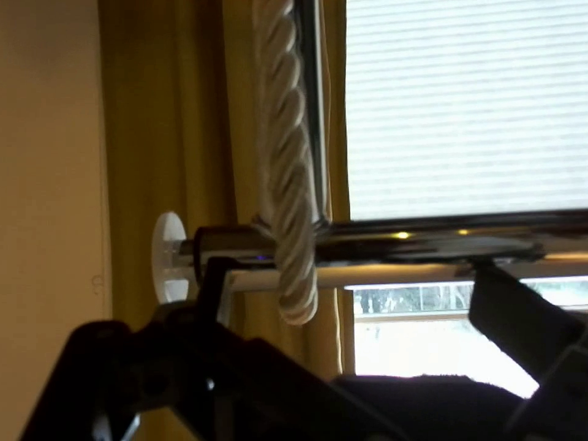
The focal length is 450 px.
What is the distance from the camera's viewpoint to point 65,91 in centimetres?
106.7

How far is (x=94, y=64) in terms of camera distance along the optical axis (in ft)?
3.464

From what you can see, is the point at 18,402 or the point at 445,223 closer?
the point at 445,223

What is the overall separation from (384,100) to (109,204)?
25.50 inches

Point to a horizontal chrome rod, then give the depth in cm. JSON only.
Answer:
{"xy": [396, 248], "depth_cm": 13.8}

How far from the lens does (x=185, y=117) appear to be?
2.926 feet

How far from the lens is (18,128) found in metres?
1.074

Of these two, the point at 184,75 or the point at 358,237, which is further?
the point at 184,75

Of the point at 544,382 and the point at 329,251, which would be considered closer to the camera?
the point at 544,382

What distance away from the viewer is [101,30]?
959 mm

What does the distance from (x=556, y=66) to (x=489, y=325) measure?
3.437 feet

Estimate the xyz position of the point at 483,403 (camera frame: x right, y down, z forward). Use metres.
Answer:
(0.037, 0.036, 0.090)

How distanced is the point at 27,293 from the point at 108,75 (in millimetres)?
573

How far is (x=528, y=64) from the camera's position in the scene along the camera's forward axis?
1002mm

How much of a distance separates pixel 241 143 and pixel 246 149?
1.6 centimetres

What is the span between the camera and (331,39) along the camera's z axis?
913 mm

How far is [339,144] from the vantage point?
0.916 m

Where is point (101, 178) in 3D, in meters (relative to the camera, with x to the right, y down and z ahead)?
(-0.448, -0.098, 1.022)
